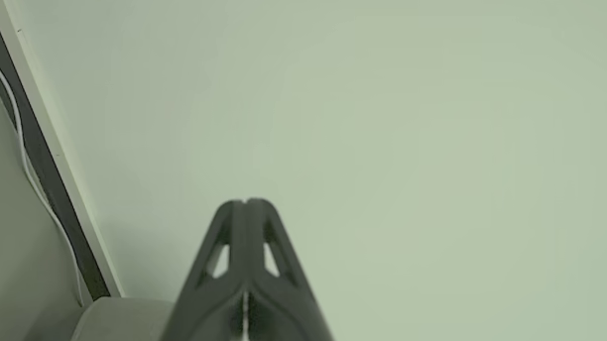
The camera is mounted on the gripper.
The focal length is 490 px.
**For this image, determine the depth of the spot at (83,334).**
61.4cm

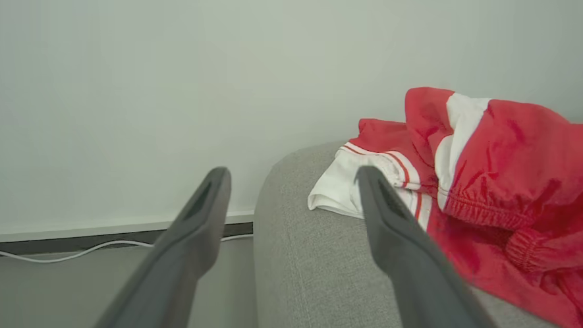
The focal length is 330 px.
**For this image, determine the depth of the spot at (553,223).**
21.0cm

